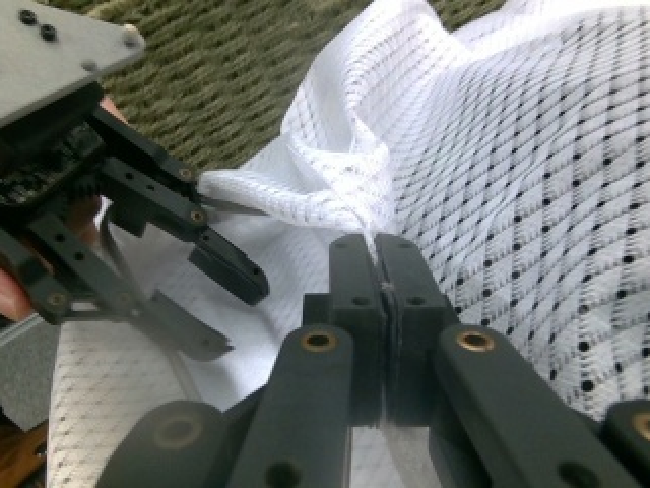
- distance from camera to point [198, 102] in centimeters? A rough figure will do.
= 27
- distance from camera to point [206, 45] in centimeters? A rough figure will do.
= 26
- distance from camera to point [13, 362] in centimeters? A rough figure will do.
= 123
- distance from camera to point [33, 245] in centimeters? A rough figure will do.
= 17
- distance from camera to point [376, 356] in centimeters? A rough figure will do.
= 8
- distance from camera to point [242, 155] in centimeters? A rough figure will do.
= 30
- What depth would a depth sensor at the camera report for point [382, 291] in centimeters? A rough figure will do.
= 9
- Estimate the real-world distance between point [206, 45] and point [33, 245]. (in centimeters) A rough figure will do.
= 15
